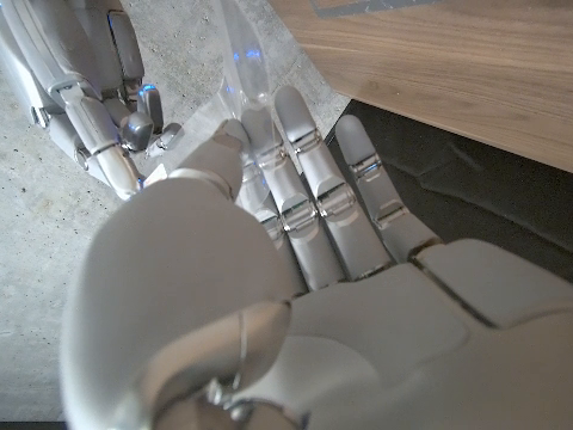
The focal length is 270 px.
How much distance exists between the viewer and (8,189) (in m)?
0.670

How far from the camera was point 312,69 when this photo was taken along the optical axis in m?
0.815

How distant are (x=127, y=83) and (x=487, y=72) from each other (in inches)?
15.58

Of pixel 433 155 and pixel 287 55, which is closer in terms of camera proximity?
pixel 433 155

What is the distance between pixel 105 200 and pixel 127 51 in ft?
2.162

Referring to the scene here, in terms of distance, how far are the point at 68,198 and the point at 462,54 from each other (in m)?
0.905

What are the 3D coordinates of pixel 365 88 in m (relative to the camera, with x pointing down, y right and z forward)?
(-0.279, 0.193, 0.643)

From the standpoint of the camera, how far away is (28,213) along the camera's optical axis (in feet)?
2.322

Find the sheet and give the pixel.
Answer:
(238, 66)

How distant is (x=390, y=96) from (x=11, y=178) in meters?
0.903

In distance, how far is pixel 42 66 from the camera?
0.155 m

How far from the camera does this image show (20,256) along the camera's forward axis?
74.4 cm

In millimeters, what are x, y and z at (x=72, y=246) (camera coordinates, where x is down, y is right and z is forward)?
(85, -617, 787)

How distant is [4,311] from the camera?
2.598 feet

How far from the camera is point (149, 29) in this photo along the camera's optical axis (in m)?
0.637

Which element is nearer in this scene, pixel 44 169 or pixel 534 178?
pixel 534 178

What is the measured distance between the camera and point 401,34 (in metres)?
0.391

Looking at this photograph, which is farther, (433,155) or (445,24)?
(433,155)
